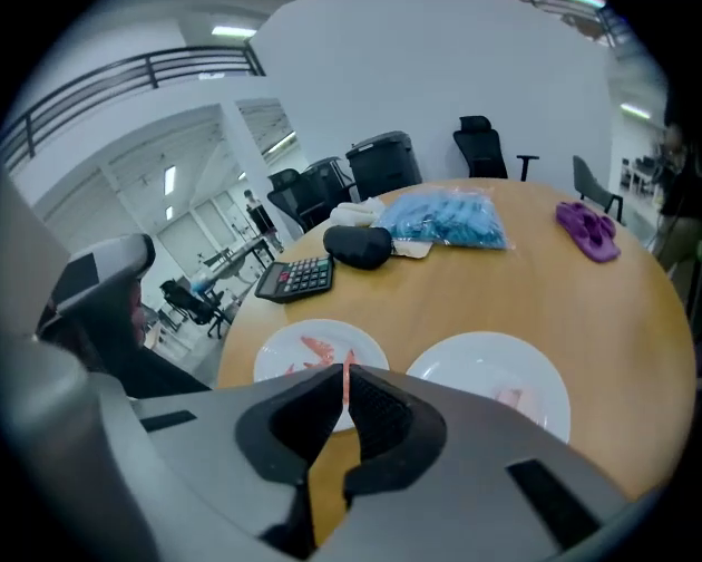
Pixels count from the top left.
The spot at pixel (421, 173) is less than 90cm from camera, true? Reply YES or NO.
NO
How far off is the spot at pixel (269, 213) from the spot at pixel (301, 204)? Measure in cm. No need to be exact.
85cm
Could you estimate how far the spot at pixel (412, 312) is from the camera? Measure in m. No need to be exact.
0.20m
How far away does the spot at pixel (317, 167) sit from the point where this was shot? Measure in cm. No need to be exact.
156cm
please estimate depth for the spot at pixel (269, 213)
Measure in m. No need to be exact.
2.01m
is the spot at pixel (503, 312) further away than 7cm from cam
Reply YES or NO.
YES
